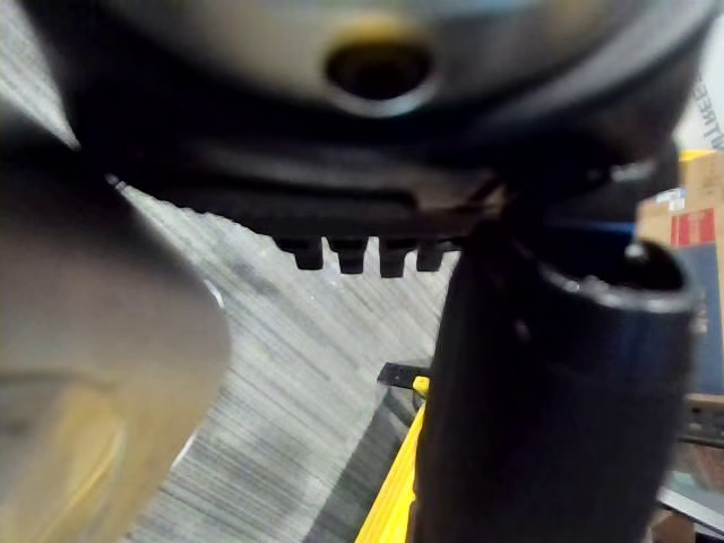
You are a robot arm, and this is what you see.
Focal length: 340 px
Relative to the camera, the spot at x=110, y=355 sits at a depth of 9.1 cm.
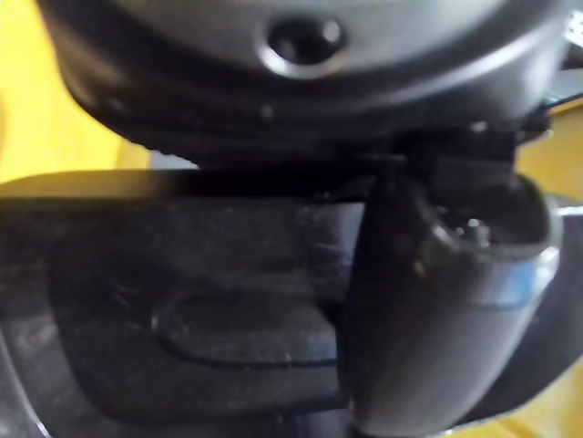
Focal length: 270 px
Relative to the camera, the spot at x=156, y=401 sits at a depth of 10.6 cm.
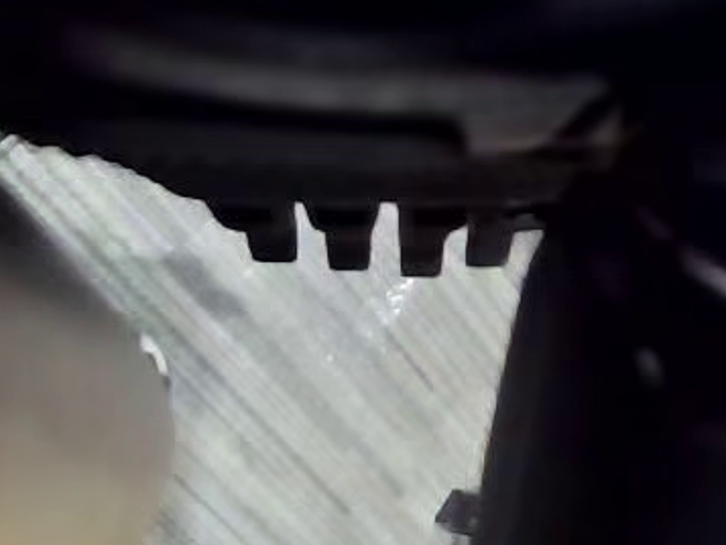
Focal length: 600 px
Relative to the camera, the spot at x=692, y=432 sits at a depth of 4.1 cm.
